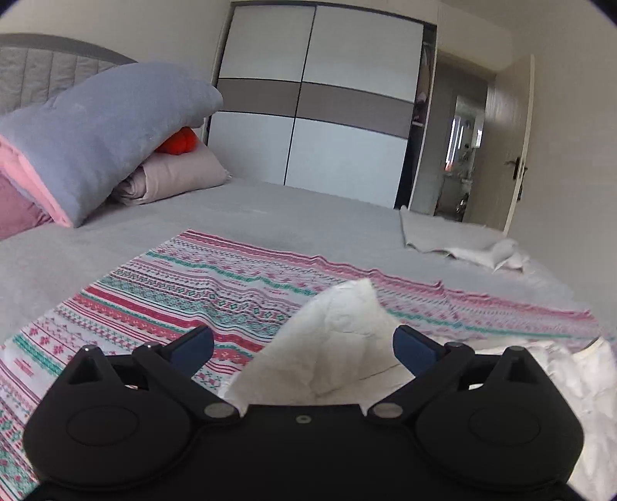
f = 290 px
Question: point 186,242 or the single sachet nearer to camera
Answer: not in the image

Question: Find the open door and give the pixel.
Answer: 508,146

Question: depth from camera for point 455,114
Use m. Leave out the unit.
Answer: 3.30

